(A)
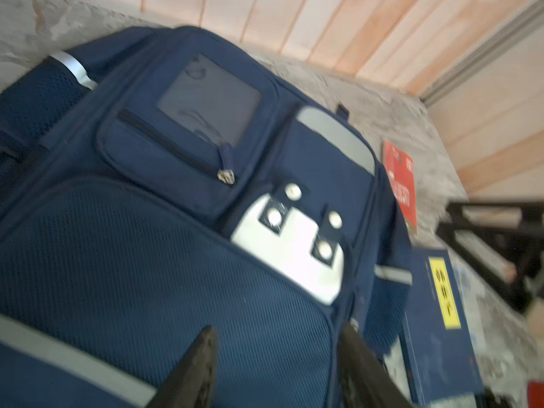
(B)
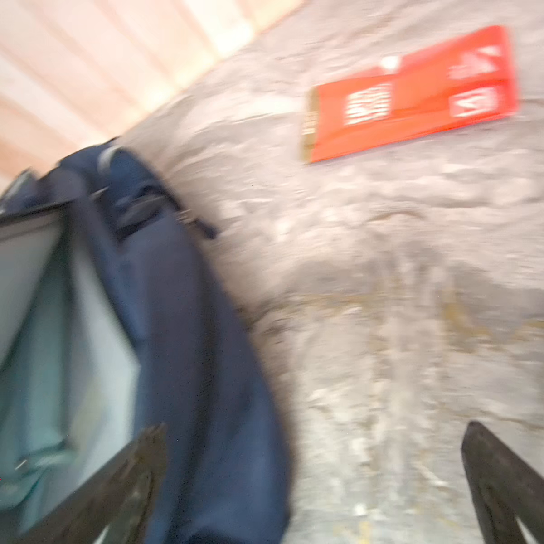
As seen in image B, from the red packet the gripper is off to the left.
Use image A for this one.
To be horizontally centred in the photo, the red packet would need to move left.
